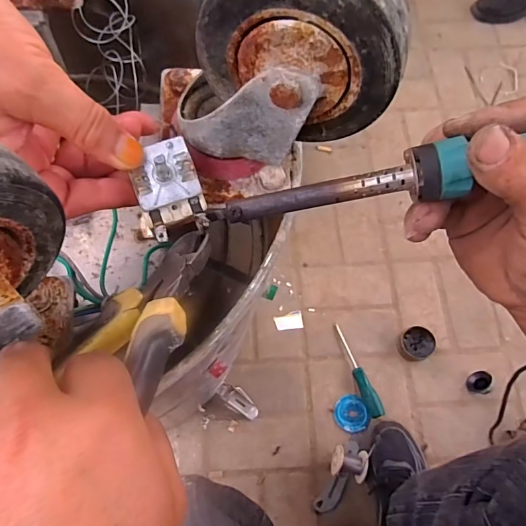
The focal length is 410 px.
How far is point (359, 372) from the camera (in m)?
0.795
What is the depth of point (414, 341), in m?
0.802
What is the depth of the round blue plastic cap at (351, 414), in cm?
78.8
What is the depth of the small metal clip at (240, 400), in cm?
78.0
